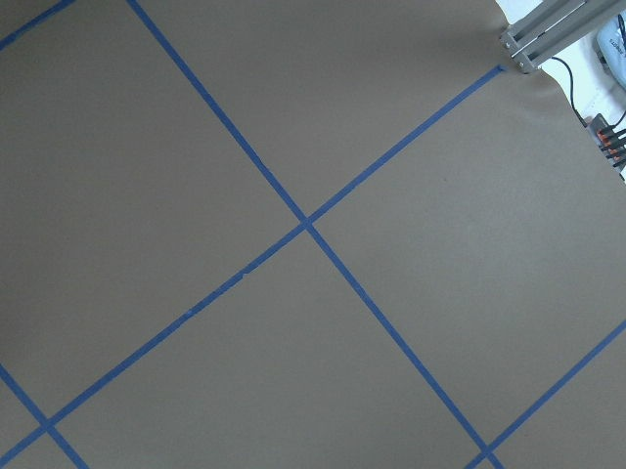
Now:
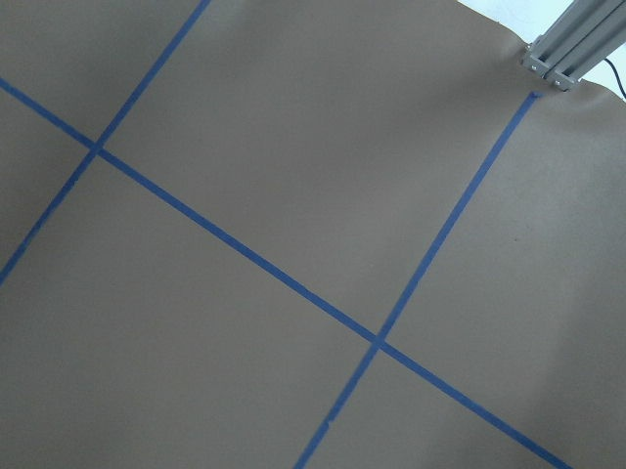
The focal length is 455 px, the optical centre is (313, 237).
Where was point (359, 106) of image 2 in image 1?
[356, 24]
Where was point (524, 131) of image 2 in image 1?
[482, 95]
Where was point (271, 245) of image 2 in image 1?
[243, 114]
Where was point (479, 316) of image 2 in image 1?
[395, 230]
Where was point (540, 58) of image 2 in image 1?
[514, 37]
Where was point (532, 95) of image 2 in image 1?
[498, 67]
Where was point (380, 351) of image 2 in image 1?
[305, 231]
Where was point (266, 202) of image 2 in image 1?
[250, 76]
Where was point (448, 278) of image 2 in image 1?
[380, 192]
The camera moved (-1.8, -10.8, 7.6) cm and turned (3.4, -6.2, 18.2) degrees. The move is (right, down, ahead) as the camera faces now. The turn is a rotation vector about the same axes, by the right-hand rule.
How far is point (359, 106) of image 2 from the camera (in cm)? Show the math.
Match in image 1: (356, 24)
Lens distortion: small
Corrected for the turn = (356, 24) rotated by (-3.4, 6.2, -18.2) degrees = (340, 44)
Disparity in y = 44 − 106 = -62 px
Pixels from centre = 44 − 237 = -193 px
Depth = (focal length × move down − pixels from centre × move ahead) / disparity = (455 × (-10.8) − (-193) × 7.6) / (-62) = (-4914 − (-1466.8)) / (-62) = -3447.2 / (-62) = 55.6 cm
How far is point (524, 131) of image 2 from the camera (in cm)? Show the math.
Match in image 1: (482, 95)
Lens distortion: small
Corrected for the turn = (482, 95) rotated by (-3.4, 6.2, -18.2) degrees = (485, 64)
Disparity in y = 64 − 131 = -67 px
Pixels from centre = 64 − 237 = -173 px
Depth = (focal length × move down − pixels from centre × move ahead) / disparity = (455 × (-10.8) − (-173) × 7.6) / (-67) = (-4914 − (-1314.8)) / (-67) = -3599.2 / (-67) = 53.7 cm
